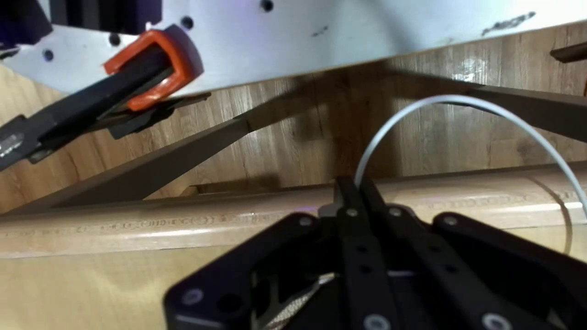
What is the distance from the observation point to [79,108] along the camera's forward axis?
15.4cm

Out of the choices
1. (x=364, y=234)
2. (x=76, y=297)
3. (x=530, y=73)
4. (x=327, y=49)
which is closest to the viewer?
(x=364, y=234)

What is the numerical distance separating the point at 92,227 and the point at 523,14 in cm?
28.3

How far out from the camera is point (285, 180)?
3.668 feet

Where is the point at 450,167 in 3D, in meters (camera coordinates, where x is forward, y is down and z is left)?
(1.008, 0.003, -0.461)

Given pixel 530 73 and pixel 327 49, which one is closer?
pixel 327 49

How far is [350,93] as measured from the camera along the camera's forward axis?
1005mm

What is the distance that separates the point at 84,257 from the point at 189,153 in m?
0.440

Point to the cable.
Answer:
(443, 97)

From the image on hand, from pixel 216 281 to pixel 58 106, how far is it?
12.1cm

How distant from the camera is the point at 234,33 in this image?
16.4 cm

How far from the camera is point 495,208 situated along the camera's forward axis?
0.191 m

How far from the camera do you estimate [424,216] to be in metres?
0.198

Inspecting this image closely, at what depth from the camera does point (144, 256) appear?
0.783 ft

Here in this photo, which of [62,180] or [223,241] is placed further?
[62,180]

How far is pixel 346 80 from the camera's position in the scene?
0.996 m

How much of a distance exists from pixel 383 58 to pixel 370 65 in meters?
0.869

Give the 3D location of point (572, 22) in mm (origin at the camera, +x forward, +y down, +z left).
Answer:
(141, -60, -115)
